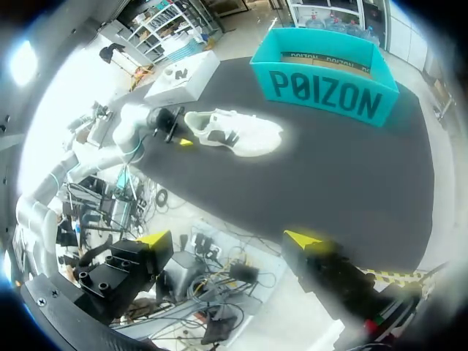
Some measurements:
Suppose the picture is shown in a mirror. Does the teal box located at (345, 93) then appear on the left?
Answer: yes
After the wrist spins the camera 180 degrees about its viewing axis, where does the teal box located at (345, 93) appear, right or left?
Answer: left
